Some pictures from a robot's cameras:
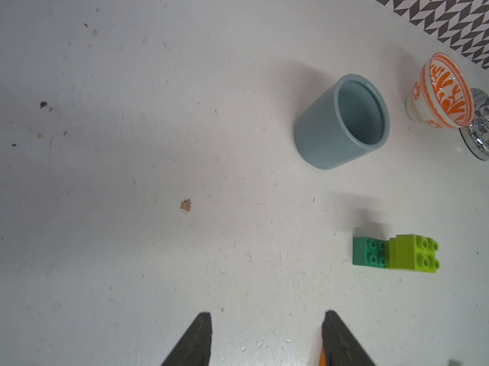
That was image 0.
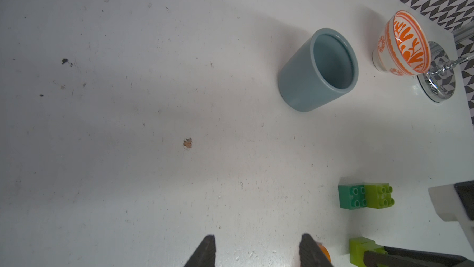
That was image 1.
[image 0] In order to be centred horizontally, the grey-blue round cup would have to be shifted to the left.
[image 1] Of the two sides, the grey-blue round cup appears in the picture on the right.
